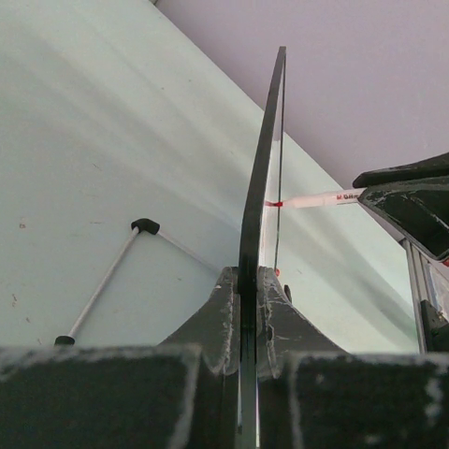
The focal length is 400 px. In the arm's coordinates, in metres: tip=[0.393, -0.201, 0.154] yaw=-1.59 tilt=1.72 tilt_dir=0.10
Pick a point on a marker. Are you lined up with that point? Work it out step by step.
Marker: pixel (345, 196)
Spot straight below the gripper: (85, 426)
Gap right in the image ~ 0.087 m
Gap up in the image ~ 0.133 m
Image right, in the arm's axes = (cos(yaw), sin(yaw)) = (cos(-1.59), sin(-1.59)) = (-0.019, -1.000)
Image up, in the arm's axes = (-sin(yaw), cos(yaw)) = (1.000, -0.019)
Move = gap right * image right + gap up * image up = 0.087 * (-0.019, -1.000) + 0.133 * (1.000, -0.019) = (0.131, -0.090) m
Goal = tip + move = (0.393, -0.201) + (0.131, -0.090) = (0.524, -0.291) m
Distance to move = sqrt(0.131**2 + (-0.090)**2) = 0.159 m
Lined up (within 0.02 m)? 0.159 >= 0.02, so no
